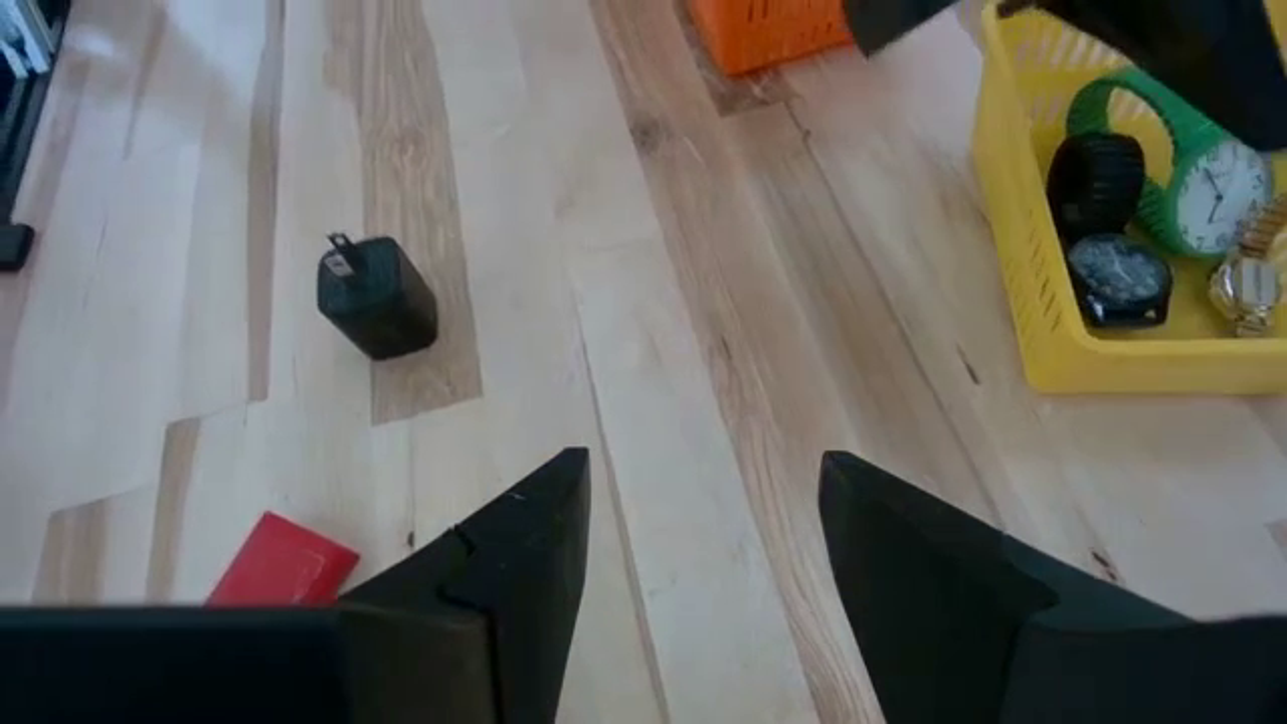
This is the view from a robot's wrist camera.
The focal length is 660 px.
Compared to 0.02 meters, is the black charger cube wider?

yes

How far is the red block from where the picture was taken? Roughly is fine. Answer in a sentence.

The red block appears at a camera distance of 0.22 meters.

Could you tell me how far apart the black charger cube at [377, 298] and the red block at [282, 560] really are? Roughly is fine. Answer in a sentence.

The black charger cube and the red block are 0.10 meters apart.

